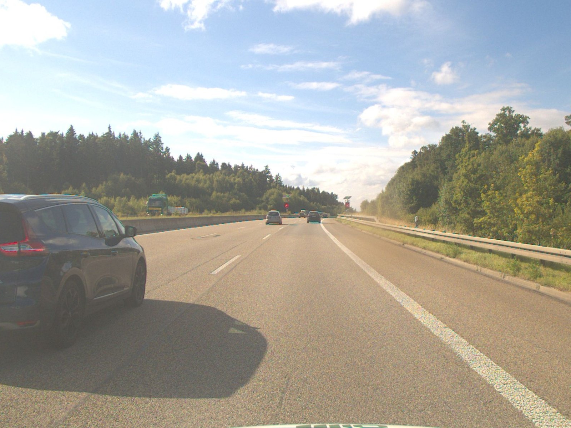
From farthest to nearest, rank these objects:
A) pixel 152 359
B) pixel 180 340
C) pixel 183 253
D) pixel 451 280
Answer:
pixel 183 253 → pixel 451 280 → pixel 180 340 → pixel 152 359

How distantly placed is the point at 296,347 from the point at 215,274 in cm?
739

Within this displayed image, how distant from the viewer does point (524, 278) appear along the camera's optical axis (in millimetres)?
13283

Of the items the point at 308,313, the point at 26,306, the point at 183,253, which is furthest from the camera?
the point at 183,253

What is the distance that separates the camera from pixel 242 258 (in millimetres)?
18126

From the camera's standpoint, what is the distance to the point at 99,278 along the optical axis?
718 cm

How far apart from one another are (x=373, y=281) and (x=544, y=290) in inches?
140

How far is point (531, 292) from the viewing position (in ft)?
35.9

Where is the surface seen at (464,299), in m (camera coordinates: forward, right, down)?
(10.21, 3.21, 1.47)

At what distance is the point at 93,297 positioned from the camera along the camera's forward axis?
22.7 ft

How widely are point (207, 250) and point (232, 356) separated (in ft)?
51.4

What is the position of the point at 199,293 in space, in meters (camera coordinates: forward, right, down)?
(10.60, -1.57, 1.38)

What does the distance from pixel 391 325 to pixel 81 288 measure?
3958mm

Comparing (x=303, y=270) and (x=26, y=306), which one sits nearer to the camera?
(x=26, y=306)

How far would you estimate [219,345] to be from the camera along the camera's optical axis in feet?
21.6

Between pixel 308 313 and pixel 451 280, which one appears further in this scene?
pixel 451 280

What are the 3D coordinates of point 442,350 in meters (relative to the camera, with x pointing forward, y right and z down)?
(6.38, 1.76, 1.45)

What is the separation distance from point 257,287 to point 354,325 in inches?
160

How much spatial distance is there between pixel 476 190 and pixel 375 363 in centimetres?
3621

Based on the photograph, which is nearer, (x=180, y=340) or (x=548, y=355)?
(x=548, y=355)

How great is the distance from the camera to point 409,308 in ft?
29.9

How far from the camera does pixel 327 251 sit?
70.2 ft

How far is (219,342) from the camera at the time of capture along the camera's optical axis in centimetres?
669
